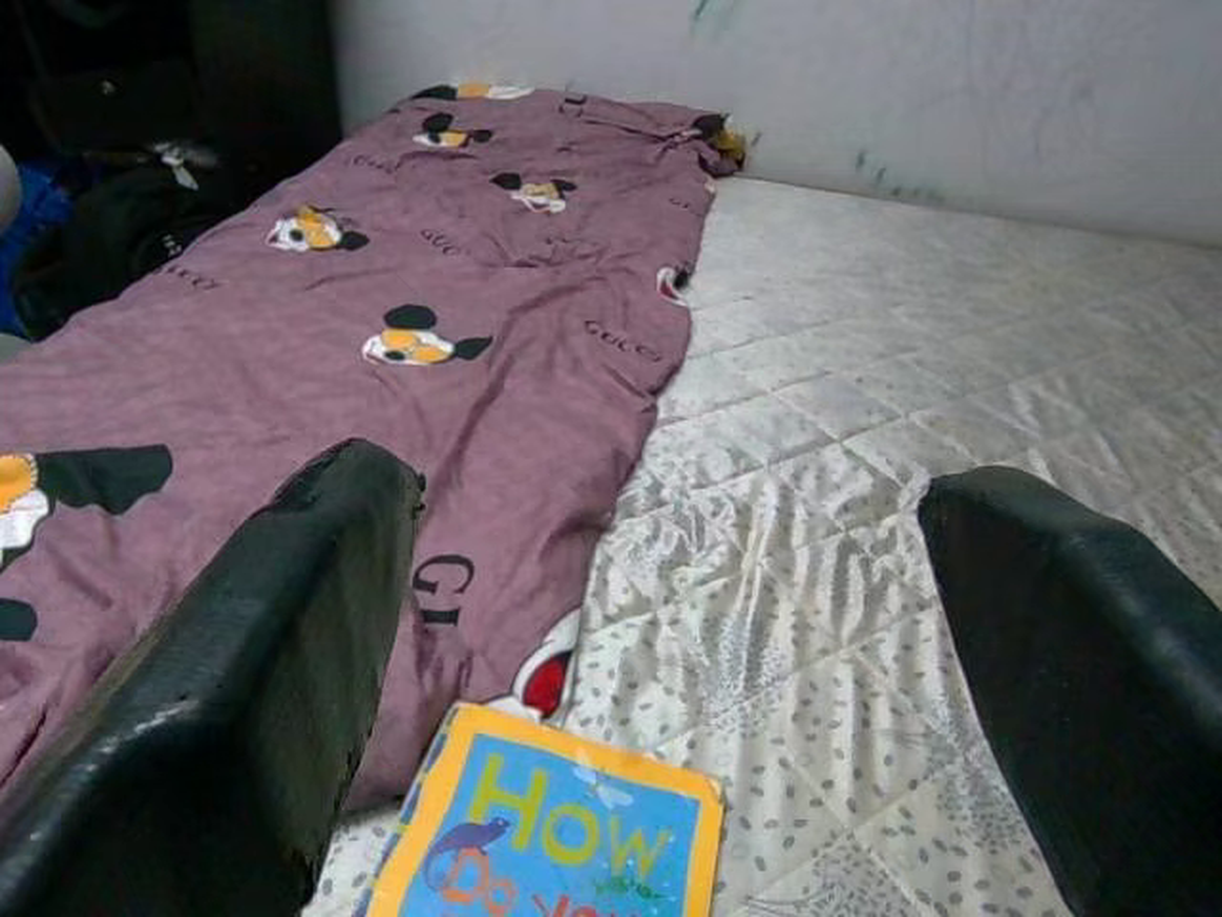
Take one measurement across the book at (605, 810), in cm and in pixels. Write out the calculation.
True size ≈ 17.1 cm
Edges: (403, 810), (722, 810)
Size in the image = 722 - 403 = 319 px
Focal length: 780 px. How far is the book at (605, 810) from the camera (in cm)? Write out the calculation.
Distance from the camera = focal length * true size / size in the image = 780 * 17.1 / 319 = 41.8 cm
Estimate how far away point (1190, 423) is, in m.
0.817
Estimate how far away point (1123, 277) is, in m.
1.122
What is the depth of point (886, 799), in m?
0.448
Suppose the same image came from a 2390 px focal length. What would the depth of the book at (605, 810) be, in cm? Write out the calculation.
Distance from the camera = focal length * true size / size in the image = 2390 * 17.1 / 319 = 128.1 cm
